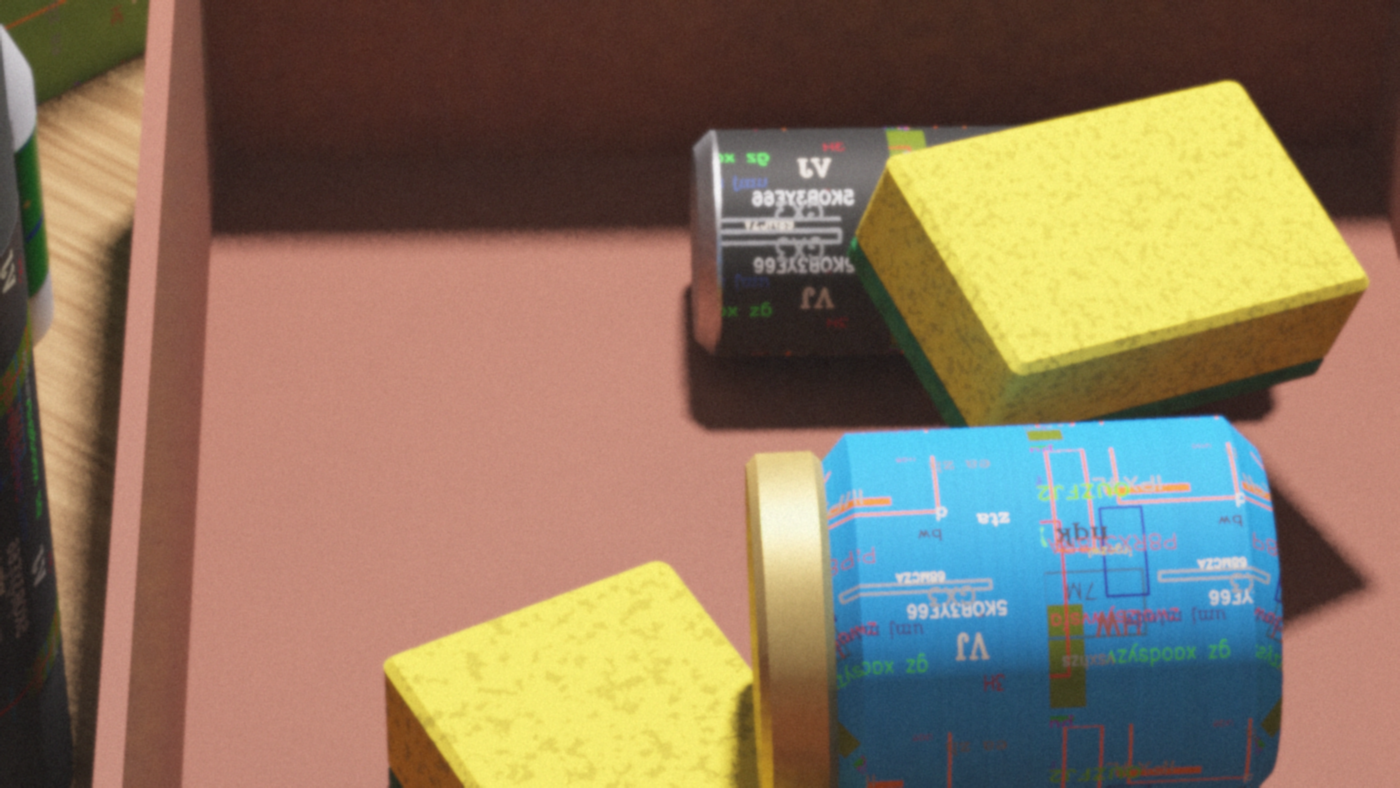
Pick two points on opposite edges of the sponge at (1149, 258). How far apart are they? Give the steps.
Actual size: about 10.2 cm
Endpoints: (883, 318), (1328, 219)
Apparent size = sqrt((1328 - 883)^2 + (318 - 219)^2) = 456 px
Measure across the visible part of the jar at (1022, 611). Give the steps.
Actual size: about 10.2 cm
Endpoints: (750, 623), (1280, 600)
Apparent size = sqrt((1280 - 750)^2 + (623 - 600)^2) = 530 px
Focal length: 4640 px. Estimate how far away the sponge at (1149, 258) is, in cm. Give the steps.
Distance = focal length * actual size / apparent size = 4640 * 10.2 / 456 = 103.8 cm
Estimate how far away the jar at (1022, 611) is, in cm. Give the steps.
Distance = focal length * actual size / apparent size = 4640 * 10.2 / 530 = 89.3 cm
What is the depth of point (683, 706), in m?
0.962
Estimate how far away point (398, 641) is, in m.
1.029
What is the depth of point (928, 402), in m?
1.092
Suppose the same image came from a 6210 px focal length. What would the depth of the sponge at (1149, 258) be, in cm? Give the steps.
Distance = focal length * actual size / apparent size = 6210 * 10.2 / 456 = 138.9 cm
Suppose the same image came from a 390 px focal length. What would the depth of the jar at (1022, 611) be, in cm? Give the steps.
Distance = focal length * actual size / apparent size = 390 * 10.2 / 530 = 7.5 cm
